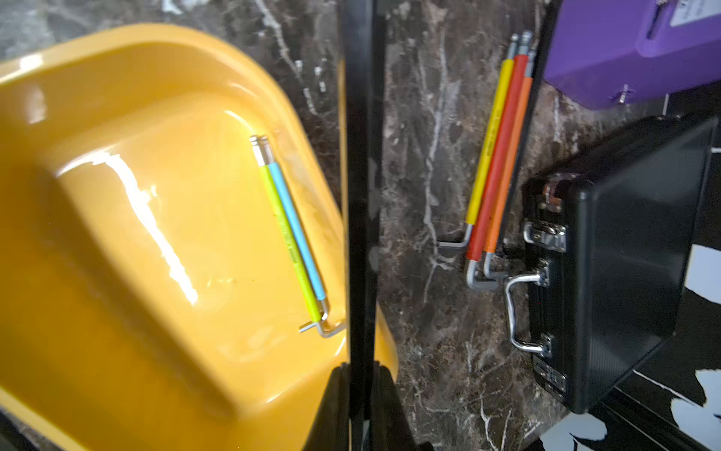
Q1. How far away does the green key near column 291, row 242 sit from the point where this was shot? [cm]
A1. 19.0 cm

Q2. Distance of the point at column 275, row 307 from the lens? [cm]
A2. 20.1 cm

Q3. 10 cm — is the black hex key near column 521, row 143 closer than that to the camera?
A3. No

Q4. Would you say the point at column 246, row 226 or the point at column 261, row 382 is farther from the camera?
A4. The point at column 261, row 382

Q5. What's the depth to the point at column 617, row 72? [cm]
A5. 21.6 cm

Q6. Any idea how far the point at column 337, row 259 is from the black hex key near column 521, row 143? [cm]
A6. 21.1 cm

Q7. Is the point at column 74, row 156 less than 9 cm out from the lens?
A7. No

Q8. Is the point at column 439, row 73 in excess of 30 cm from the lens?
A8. No

